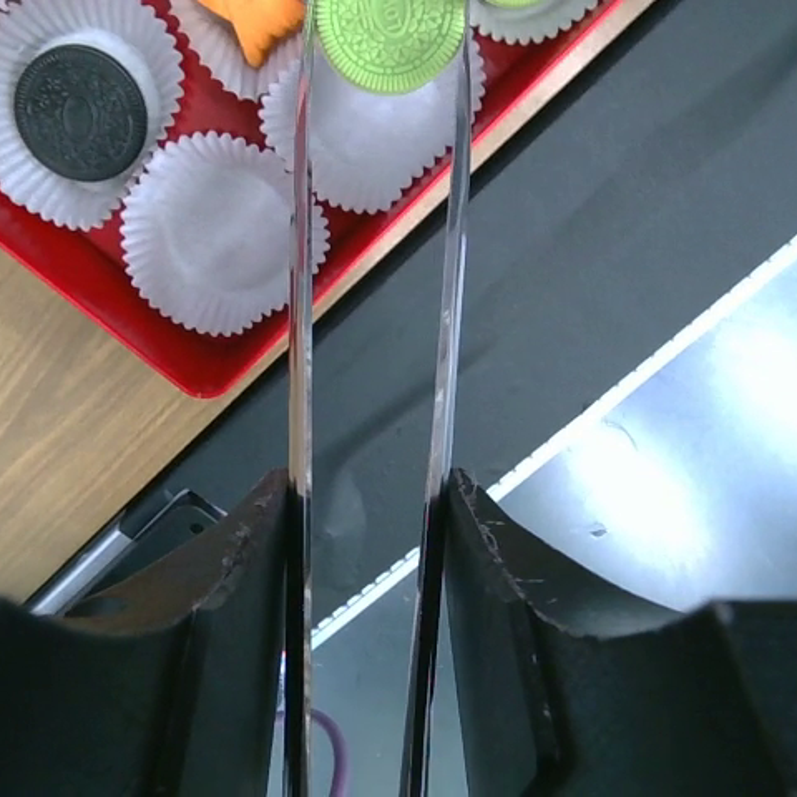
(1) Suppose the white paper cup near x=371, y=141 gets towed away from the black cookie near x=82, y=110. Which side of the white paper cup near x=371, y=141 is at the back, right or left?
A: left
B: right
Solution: A
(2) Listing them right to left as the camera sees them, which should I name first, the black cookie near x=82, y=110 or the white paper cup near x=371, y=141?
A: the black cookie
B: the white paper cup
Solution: B
